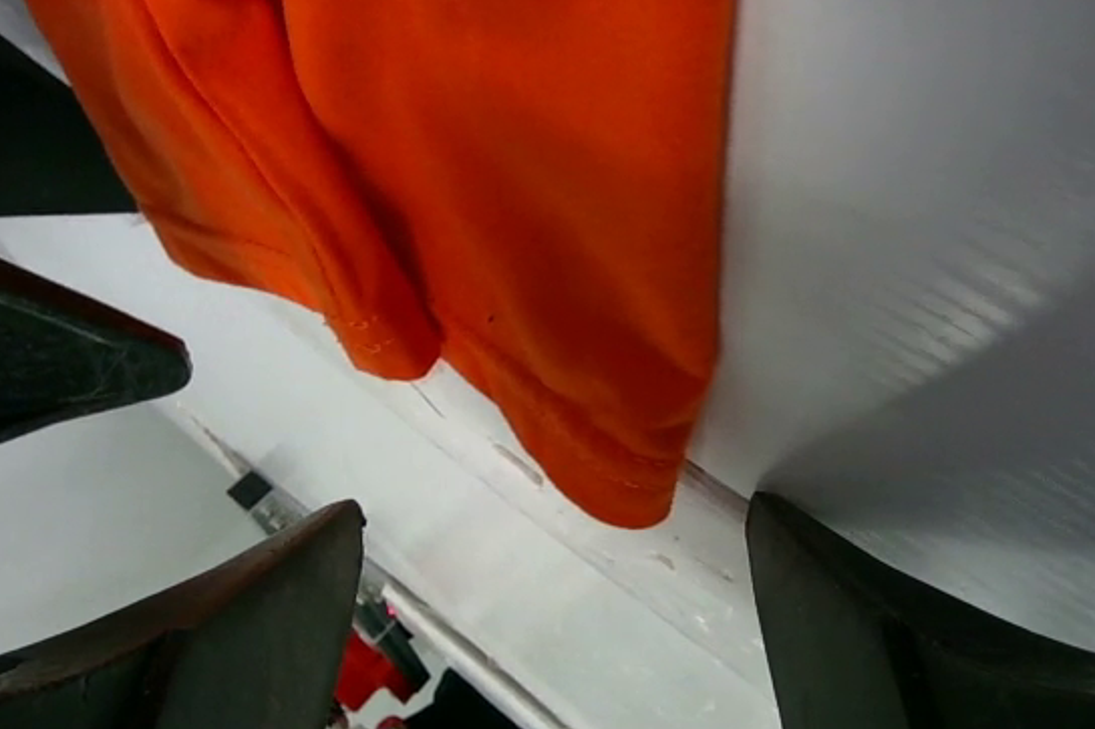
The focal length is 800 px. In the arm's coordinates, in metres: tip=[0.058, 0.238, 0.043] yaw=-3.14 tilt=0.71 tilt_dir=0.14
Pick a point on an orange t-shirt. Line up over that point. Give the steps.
Orange t-shirt: at (433, 129)
Going straight down, the gripper lands at: (586, 477)
Offset right in the picture ≈ -0.039 m
Offset up in the picture ≈ 0.055 m
Picture right, in the arm's axes = (cos(yaw), sin(yaw)) = (cos(-3.14), sin(-3.14)) = (-1.000, -0.002)
Picture up, in the arm's axes = (-sin(yaw), cos(yaw)) = (0.002, -1.000)
Move = offset right × picture right + offset up × picture up = -0.039 × (-1.000, -0.002) + 0.055 × (0.002, -1.000) = (0.039, -0.055) m
New position = tip + move = (0.058, 0.238) + (0.039, -0.055) = (0.097, 0.183) m
Length of the move = √(0.039² + (-0.055)²) = 0.067 m
Lined up before moving (within 0.02 m)? 0.067 ≥ 0.02, so no
